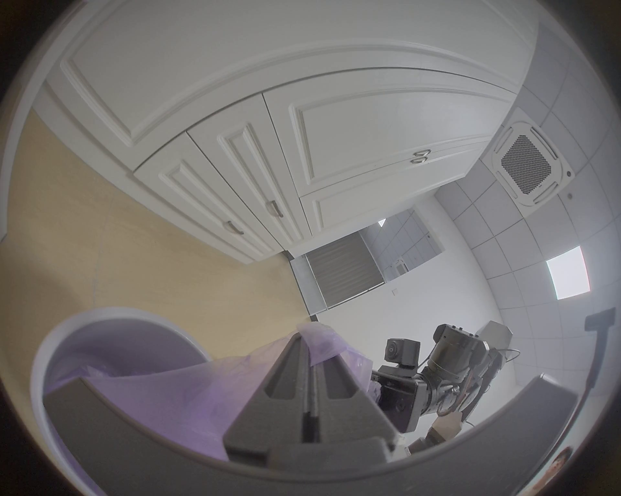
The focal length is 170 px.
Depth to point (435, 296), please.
I'd estimate 210.2 centimeters.
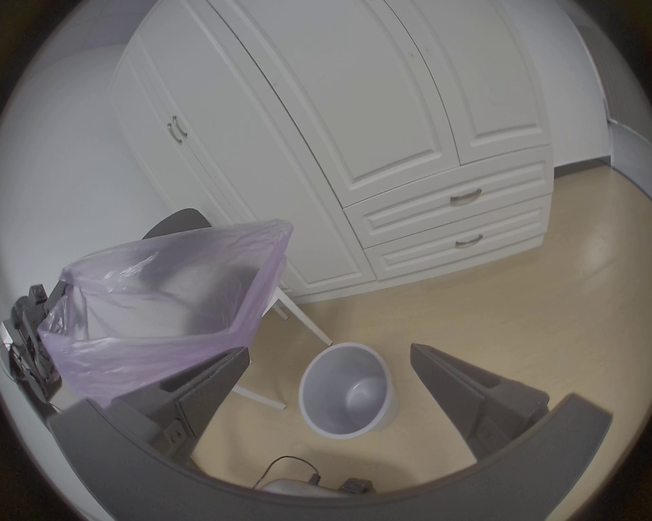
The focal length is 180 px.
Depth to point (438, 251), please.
I'd estimate 60.9 centimeters.
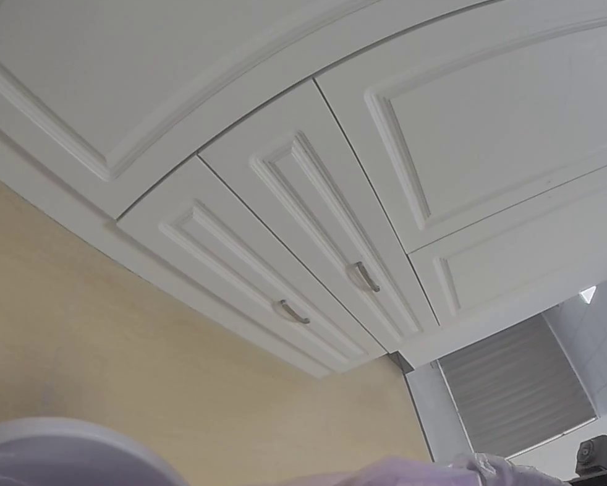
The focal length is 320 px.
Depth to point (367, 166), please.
I'd estimate 50.2 centimeters.
